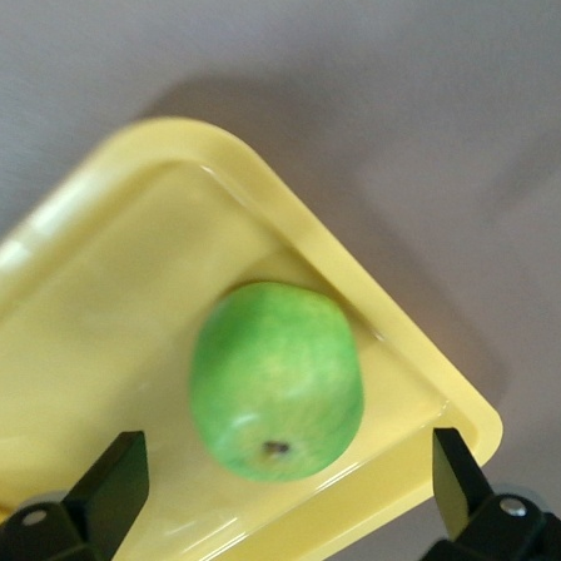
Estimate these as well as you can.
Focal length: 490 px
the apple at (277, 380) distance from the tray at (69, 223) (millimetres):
98
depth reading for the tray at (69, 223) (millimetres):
181
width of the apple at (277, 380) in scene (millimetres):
75
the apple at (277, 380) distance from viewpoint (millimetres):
187
